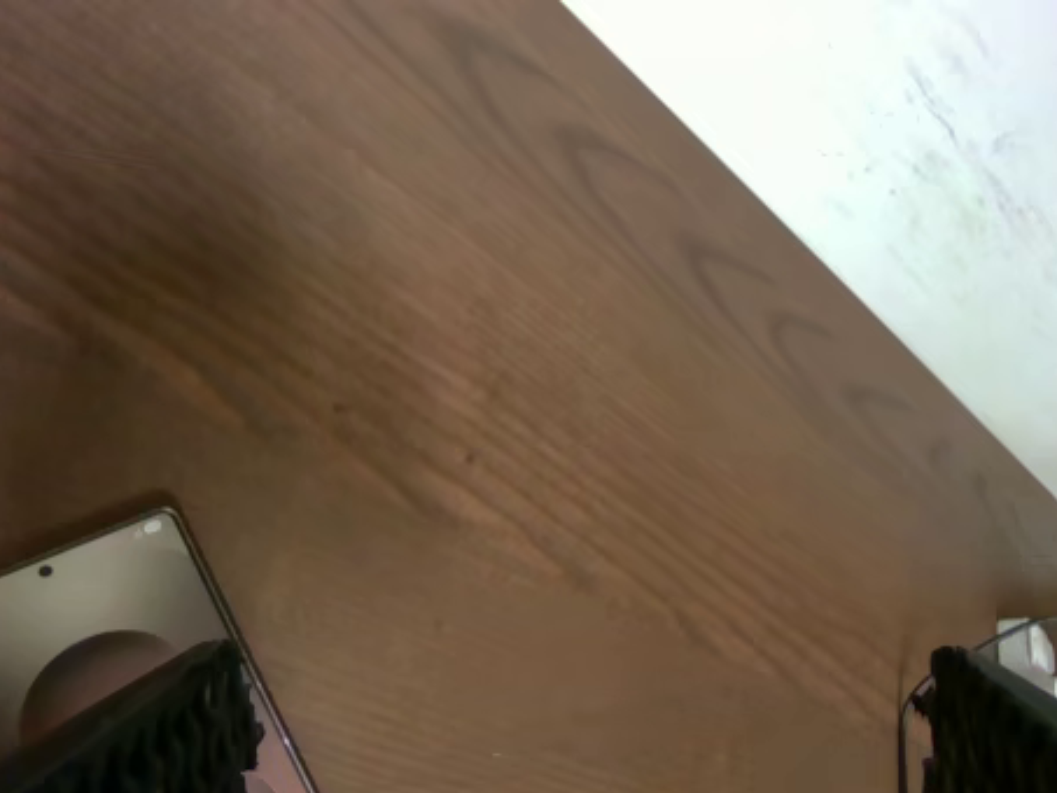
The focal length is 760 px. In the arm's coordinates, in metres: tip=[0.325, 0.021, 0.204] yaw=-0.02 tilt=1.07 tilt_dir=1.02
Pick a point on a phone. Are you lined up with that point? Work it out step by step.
Phone: pixel (5, 654)
Going straight down, the gripper lands at: (150, 716)
Gap right in the image: about -0.043 m
Gap up in the image: about 0.015 m
Image right, in the arm's axes = (cos(yaw), sin(yaw)) = (cos(-0.02), sin(-0.02)) = (1.000, -0.020)
Image up, in the arm's axes = (-sin(yaw), cos(yaw)) = (0.020, 1.000)
Move = gap right * image right + gap up * image up = -0.043 * (1.000, -0.020) + 0.015 * (0.020, 1.000) = (-0.043, 0.016) m
Target = tip + move = (0.325, 0.021) + (-0.043, 0.016) = (0.282, 0.037) m
Length of the move = sqrt((-0.043)^2 + 0.016^2) = 0.046 m
Lined up (within 0.02 m)? 0.046 >= 0.02, so no
